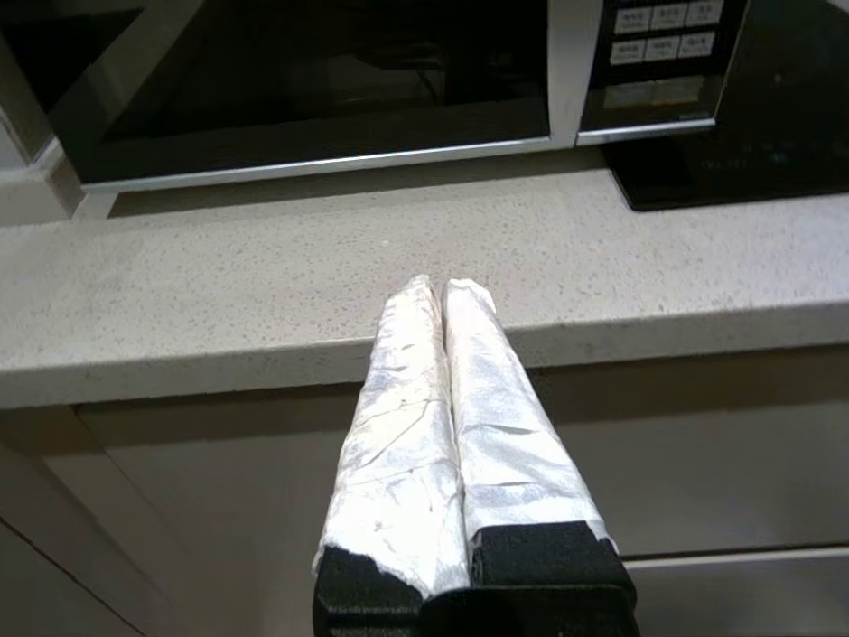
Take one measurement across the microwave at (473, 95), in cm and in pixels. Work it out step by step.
Actual size ≈ 48.2 cm
Edges: (36, 95), (721, 95)
Size in pixels = 721 − 36 = 685 px
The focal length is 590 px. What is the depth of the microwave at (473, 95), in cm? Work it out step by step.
Depth = focal length × actual size / size in pixels = 590 × 48.2 / 685 = 41.5 cm
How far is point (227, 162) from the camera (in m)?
0.45
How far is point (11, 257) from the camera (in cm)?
47.9
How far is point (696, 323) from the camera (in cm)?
35.1
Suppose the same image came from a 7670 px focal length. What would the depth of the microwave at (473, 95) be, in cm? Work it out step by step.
Depth = focal length × actual size / size in pixels = 7670 × 48.2 / 685 = 539.7 cm
